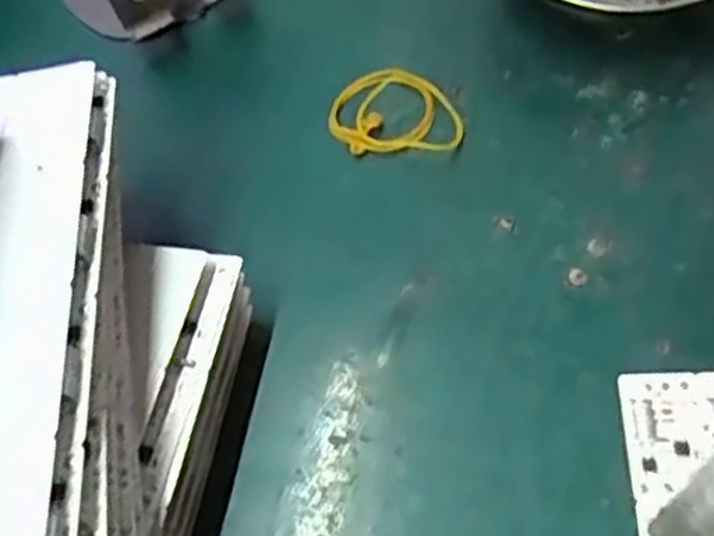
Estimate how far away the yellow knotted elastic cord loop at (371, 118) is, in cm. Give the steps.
Edges: (327, 123), (462, 117)
Actual span ≈ 5.7 cm
Span in the image = √((462 - 327)² + (123 - 117)²) = 135 px
Focal length ≈ 820 px
Distance from the camera = focal length × actual span / span in the image = 820 × 5.7 / 135 = 34.6 cm
